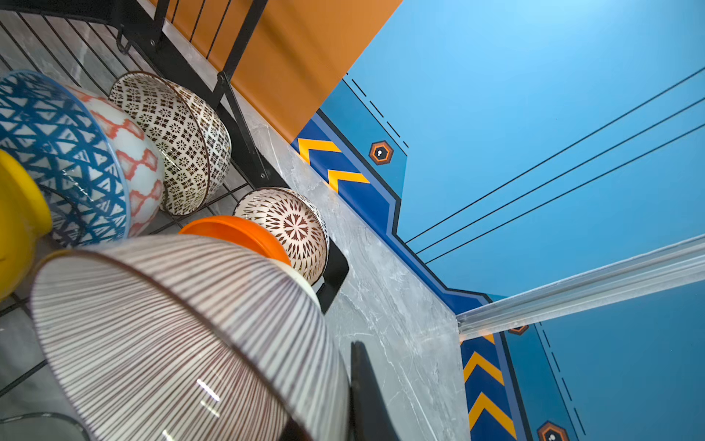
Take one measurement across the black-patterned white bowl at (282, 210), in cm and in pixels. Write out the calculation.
Actual span ≈ 9.8 cm
Opposite edges: (253, 191), (327, 258)
Apparent span = √((327 - 253)² + (258 - 191)²) = 100 px
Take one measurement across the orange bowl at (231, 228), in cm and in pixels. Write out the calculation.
Actual span ≈ 7.2 cm
Opposite edges: (194, 221), (282, 246)
Apparent span = √((282 - 194)² + (246 - 221)²) = 91 px
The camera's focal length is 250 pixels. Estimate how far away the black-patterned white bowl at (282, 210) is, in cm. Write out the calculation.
Depth = focal length · actual span / apparent span = 250 · 9.8 / 100 = 24.5 cm
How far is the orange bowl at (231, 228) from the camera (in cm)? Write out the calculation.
Depth = focal length · actual span / apparent span = 250 · 7.2 / 91 = 19.8 cm
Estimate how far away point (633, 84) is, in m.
0.333
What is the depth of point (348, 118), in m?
0.453
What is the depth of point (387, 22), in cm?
36.5
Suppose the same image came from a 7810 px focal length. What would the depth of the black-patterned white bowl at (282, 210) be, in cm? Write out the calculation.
Depth = focal length · actual span / apparent span = 7810 · 9.8 / 100 = 765.4 cm
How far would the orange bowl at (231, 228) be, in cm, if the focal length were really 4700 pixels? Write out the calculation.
Depth = focal length · actual span / apparent span = 4700 · 7.2 / 91 = 371.9 cm
